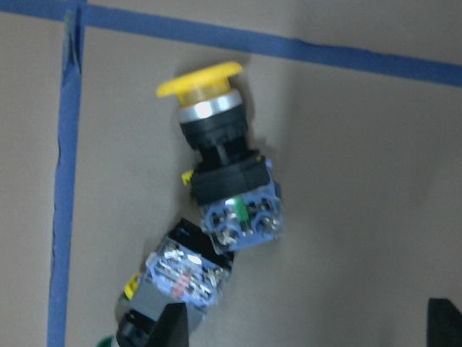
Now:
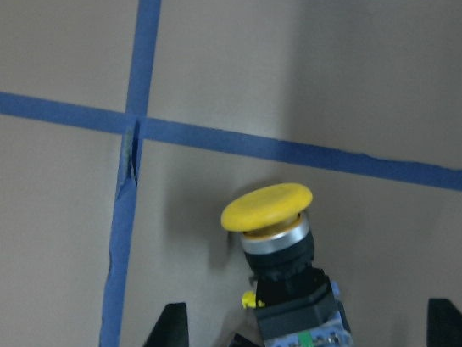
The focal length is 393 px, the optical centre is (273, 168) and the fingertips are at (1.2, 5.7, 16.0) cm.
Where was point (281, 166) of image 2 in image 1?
[220, 52]
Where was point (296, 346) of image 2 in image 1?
[230, 213]
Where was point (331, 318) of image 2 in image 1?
[262, 184]
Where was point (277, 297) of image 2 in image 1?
[211, 165]
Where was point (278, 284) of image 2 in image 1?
[211, 152]
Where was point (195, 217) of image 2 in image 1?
[139, 104]
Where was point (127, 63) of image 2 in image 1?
out of view
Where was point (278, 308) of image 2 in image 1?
[211, 174]
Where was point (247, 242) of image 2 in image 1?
[181, 111]
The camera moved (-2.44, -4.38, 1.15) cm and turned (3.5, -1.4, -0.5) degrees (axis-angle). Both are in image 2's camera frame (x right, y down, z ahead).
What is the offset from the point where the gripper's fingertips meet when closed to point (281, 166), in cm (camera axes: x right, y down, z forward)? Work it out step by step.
Same point in image 1: (220, 52)
Lens distortion: small
Corrected for the turn = (220, 52) rotated by (-3.5, 1.4, 0.5) degrees = (231, 78)
Parallax in y = 78 - 166 = -88 px
Pixels from centre = 78 - 168 = -90 px
Depth = (focal length * move down - pixels from centre * move ahead) / parallax = (393 * (-4.38) - (-90) * 1.15) / (-88) = (-1721.34 - (-103.5)) / (-88) = -1617.84 / (-88) = 18.4 cm
Right of the camera = (x - centre x) * depth / focal length = (281 - 273) * 18.4 / 393 = 0.4 cm
Down from the camera = (y - centre y) * depth / focal length = (166 - 168) * 18.4 / 393 = -0.1 cm
From the fingertips = (right, down, depth) - fingertips = (0.4, -0.1, 18.4) - (1.2, 5.7, 16.0) = (-0.8, -5.8, 2.4) cm
If I closed now, would that point be between the fingertips? no
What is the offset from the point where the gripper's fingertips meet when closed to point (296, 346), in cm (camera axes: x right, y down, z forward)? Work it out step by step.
Same point in image 1: (230, 213)
Lens distortion: small
Corrected for the turn = (230, 213) rotated by (-3.5, 1.4, 0.5) degrees = (239, 237)
Parallax in y = 237 - 346 = -109 px
Pixels from centre = 237 - 168 = 69 px
Depth = (focal length * move down - pixels from centre * move ahead) / parallax = (393 * (-4.38) - 69 * 1.15) / (-109) = (-1721.34 - 79.35) / (-109) = -1800.69 / (-109) = 16.5 cm
Right of the camera = (x - centre x) * depth / focal length = (296 - 273) * 16.5 / 393 = 1.0 cm
Down from the camera = (y - centre y) * depth / focal length = (346 - 168) * 16.5 / 393 = 7.5 cm
From the fingertips = (right, down, depth) - fingertips = (1.0, 7.5, 16.5) - (1.2, 5.7, 16.0) = (-0.2, 1.8, 0.5) cm
If I closed now, would that point be between the fingertips? maybe
